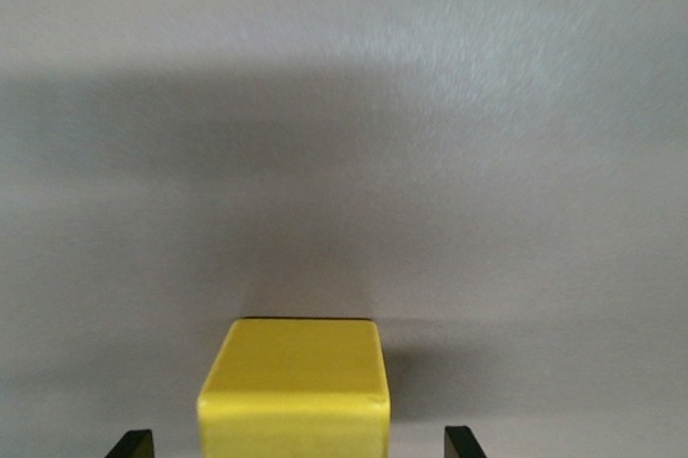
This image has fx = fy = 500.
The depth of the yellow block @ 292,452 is 12.9 cm.
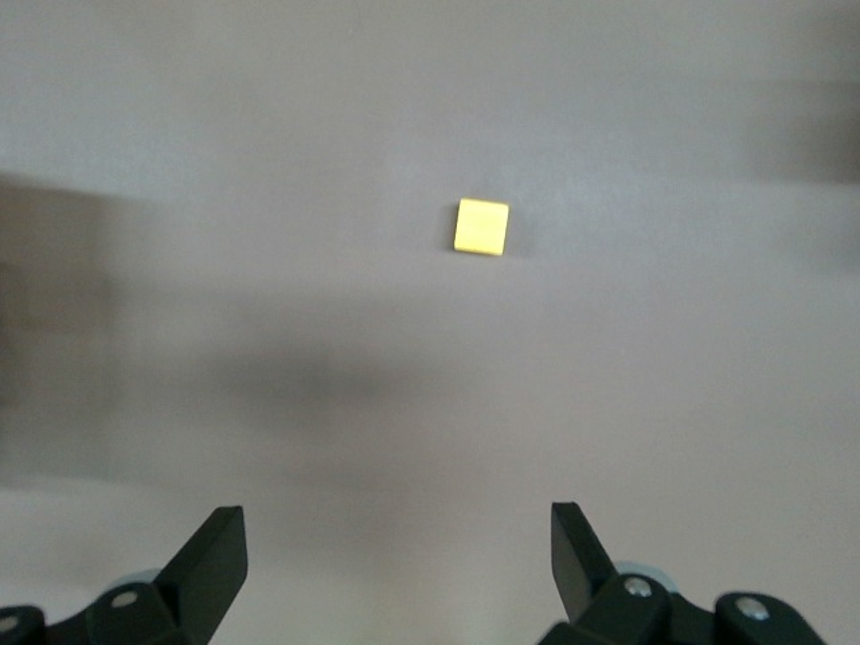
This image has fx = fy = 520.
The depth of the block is 52.9 cm.
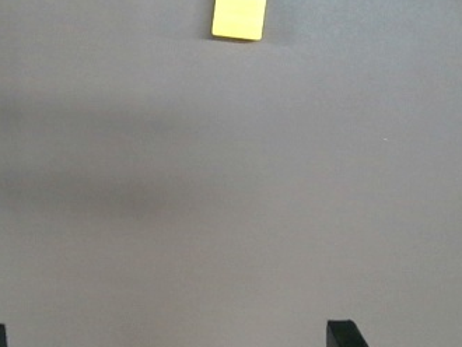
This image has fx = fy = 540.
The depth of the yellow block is 54.1 cm.
